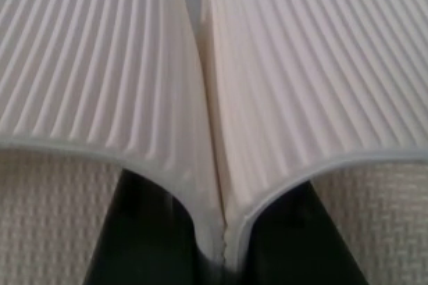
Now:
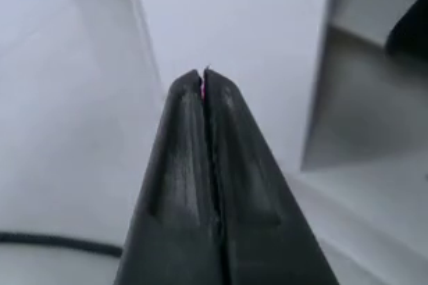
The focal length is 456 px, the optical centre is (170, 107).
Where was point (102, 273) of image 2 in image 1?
hidden
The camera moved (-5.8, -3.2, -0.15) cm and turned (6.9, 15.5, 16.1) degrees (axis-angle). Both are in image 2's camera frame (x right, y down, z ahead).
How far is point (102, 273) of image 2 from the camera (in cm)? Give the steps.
Same point in image 1: hidden, so can't triangulate
Estimated depth ≈ 64.6 cm
